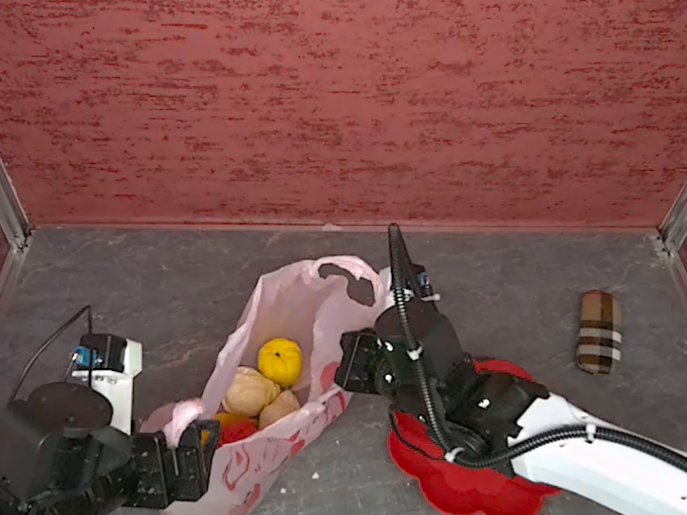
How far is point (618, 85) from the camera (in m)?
1.04
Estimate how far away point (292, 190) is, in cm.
121.4
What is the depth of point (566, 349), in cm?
108.0
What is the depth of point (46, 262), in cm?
119.6
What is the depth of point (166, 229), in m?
1.24
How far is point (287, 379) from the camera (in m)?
0.99
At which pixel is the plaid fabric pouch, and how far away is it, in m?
(601, 336), 1.046 m
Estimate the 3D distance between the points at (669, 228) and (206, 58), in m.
0.87
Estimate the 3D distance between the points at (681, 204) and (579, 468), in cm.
85.1
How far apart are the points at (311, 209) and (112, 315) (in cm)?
39.5
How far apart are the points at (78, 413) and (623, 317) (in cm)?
90.9
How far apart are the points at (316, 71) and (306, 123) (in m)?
0.10
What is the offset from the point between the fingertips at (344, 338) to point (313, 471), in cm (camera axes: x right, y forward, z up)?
-3.8, 11.1, -19.0
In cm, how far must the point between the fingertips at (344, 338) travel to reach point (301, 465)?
22.4
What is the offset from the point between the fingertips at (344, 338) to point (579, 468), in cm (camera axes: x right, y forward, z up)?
17.3, -28.8, -8.5
